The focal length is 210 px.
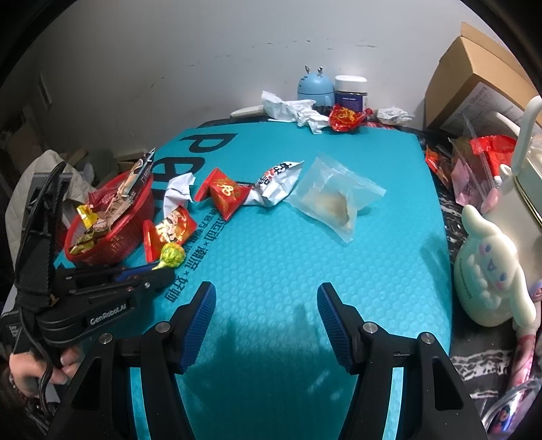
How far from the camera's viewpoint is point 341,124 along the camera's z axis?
325mm

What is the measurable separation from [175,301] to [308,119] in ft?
1.211

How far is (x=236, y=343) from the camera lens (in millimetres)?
147

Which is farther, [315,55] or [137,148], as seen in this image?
[137,148]

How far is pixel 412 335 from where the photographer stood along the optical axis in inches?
4.48

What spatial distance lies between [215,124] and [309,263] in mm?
500

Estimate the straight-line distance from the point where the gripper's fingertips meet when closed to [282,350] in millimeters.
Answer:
53

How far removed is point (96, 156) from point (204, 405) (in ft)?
4.515

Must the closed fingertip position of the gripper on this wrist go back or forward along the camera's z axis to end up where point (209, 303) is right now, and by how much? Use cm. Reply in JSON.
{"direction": "back", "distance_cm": 2.2}

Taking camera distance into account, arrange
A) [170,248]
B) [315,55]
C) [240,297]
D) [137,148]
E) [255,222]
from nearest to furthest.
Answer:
[240,297] < [170,248] < [255,222] < [315,55] < [137,148]

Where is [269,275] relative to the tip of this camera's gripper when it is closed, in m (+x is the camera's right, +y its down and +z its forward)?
(0.001, 0.002, 0.055)

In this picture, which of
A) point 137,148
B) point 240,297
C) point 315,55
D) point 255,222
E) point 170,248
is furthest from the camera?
point 137,148

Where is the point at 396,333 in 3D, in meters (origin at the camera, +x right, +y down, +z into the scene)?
(0.097, 0.076, 0.120)

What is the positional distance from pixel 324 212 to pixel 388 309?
0.110m

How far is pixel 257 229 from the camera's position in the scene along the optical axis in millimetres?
223

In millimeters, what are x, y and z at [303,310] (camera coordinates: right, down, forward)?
(29, 63, 155)

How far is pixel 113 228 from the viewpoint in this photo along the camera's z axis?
0.602ft

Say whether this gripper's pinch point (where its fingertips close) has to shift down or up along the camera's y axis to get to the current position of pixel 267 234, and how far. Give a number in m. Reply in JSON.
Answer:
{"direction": "up", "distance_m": 0.033}

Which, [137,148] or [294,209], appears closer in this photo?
[294,209]

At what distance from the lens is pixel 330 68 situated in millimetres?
347

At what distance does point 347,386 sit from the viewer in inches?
4.20

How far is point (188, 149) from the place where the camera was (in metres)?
0.415

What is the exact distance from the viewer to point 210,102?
529mm

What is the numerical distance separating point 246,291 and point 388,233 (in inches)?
5.72

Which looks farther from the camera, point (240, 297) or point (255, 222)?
point (255, 222)

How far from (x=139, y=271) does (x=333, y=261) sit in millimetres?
183

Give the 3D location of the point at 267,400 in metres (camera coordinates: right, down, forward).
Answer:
(0.000, 0.120, 0.112)
